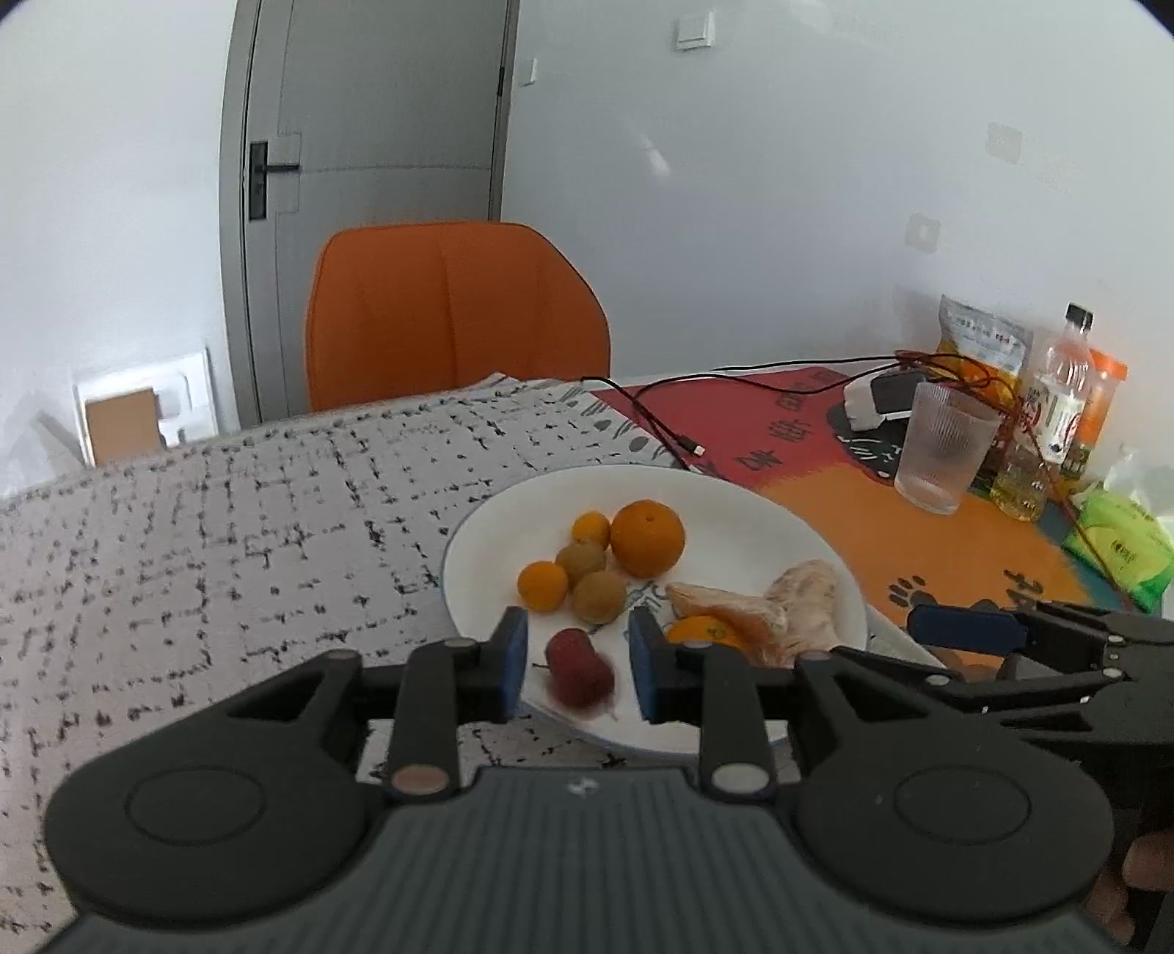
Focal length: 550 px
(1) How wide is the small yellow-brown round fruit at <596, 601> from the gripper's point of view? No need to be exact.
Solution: I'd estimate 3 centimeters.
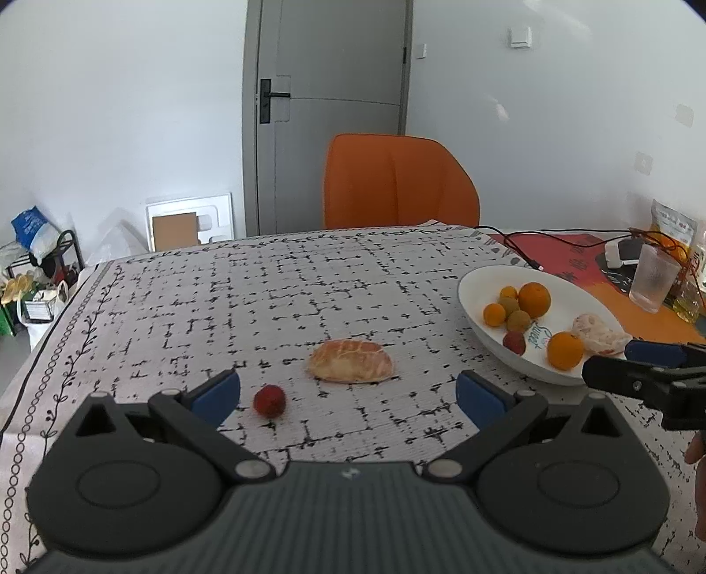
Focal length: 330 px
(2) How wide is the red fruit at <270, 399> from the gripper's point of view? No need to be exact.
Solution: I'd estimate 2 centimeters.
